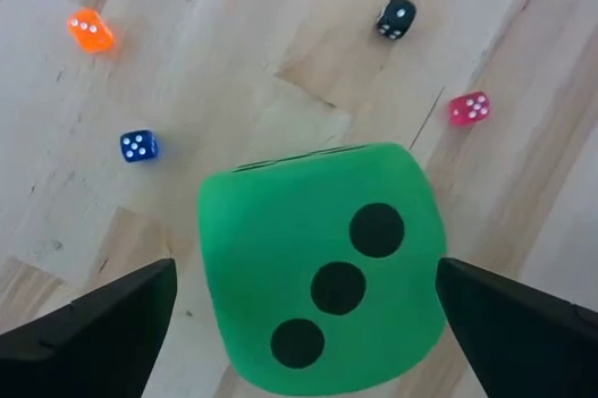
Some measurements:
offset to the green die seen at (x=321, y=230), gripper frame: Right by 0.00 m; up by 0.01 m; forward by 0.01 m.
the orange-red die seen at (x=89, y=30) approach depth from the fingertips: 0.08 m.
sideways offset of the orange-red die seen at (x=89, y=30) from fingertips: Left by 0.09 m.
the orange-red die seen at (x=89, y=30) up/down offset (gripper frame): Up by 0.07 m.
